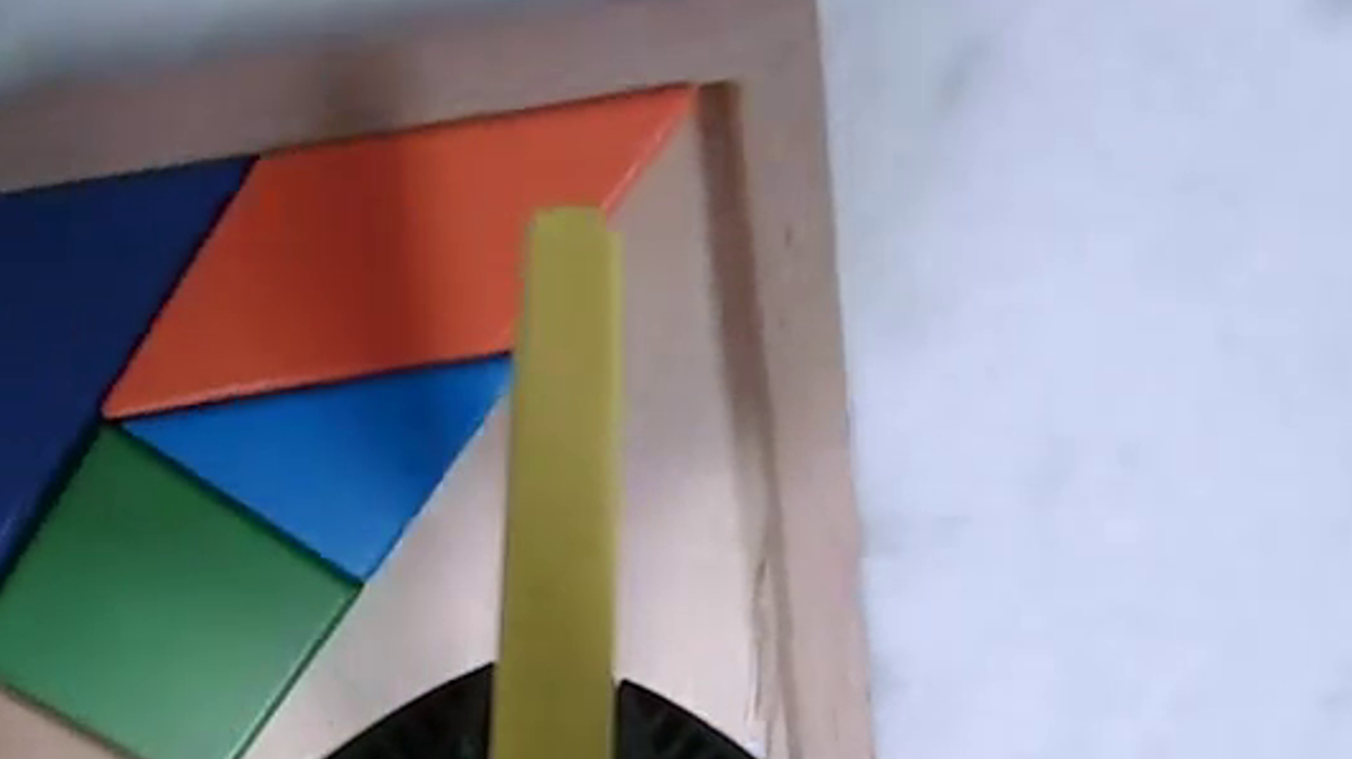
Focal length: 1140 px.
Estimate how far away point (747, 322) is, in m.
0.15
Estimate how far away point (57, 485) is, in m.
0.14
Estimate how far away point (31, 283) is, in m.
0.14
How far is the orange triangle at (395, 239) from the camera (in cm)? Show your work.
Real span: about 2.7 cm
Edges: (379, 136), (417, 367)
Span in pixels = sqrt((417 - 379)^2 + (367 - 136)^2) = 234 px
Distance = focal length * real span / span in pixels = 1140 * 2.7 / 234 = 13.2 cm
